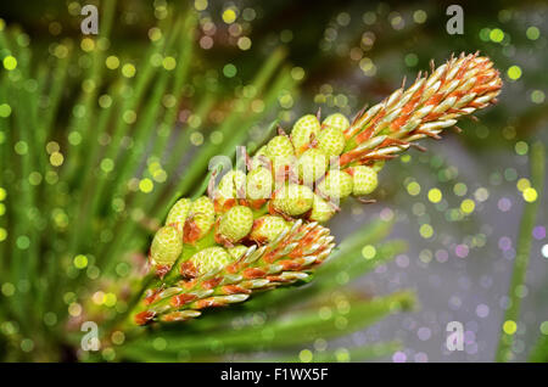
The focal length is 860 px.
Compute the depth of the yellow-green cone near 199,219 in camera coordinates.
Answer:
15.8 cm
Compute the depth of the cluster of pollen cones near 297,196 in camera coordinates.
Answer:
15.0 cm
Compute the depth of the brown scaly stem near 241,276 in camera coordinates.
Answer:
15.5 cm
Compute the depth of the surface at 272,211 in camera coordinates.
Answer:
15.8 cm
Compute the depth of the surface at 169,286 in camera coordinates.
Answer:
16.6 cm
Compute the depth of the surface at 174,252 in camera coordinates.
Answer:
15.8 cm
